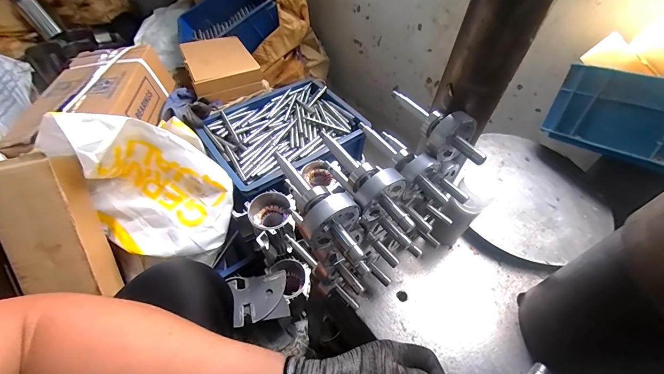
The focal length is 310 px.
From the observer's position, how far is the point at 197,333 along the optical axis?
0.295 meters

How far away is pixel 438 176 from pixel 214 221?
1.705ft

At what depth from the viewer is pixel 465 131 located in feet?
1.053

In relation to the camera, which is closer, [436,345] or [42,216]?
[436,345]

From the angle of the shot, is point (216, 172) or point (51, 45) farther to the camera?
point (51, 45)

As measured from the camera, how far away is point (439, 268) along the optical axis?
1.466 feet

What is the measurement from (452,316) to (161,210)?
1.942 feet

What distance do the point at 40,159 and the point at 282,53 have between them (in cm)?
81.4

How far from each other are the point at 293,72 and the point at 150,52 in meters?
0.471

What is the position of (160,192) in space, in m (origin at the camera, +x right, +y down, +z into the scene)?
(-0.372, 0.011, 0.684)

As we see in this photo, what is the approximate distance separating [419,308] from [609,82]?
45.2 cm

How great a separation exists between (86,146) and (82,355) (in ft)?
1.394

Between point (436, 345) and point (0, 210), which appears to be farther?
point (0, 210)

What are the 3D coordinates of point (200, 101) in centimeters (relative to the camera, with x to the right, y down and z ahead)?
(-35.5, -23.1, 84.8)

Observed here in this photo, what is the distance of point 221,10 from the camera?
1.206m

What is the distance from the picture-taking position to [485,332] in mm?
396

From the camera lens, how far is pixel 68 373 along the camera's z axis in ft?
0.844

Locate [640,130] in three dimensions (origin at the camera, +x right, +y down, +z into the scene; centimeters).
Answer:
(45.6, -8.3, 46.5)

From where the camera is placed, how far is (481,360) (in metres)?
0.373

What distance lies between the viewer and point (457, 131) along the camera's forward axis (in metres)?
0.306

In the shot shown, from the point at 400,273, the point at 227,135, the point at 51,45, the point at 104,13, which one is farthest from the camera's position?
the point at 104,13

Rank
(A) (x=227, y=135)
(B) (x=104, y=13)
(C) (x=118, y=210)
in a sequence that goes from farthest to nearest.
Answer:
(B) (x=104, y=13) > (A) (x=227, y=135) > (C) (x=118, y=210)

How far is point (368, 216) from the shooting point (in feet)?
0.944
